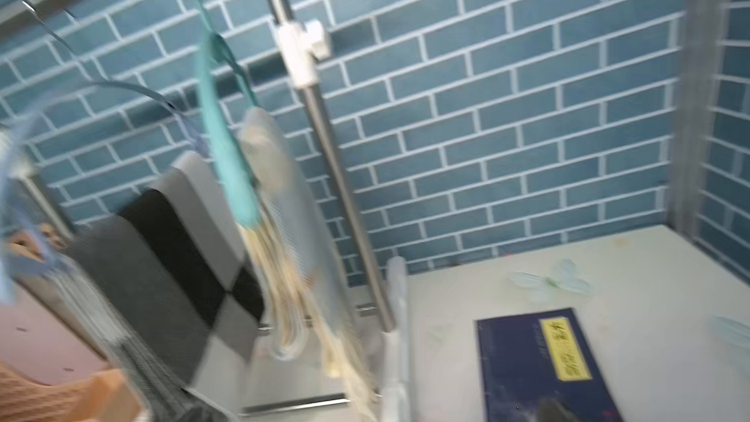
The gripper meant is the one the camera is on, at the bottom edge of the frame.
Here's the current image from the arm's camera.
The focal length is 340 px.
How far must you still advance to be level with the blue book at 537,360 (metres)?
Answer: 0.248 metres.
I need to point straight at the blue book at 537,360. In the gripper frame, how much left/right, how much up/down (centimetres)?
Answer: Move 21.3 centimetres to the right and 24.4 centimetres down.
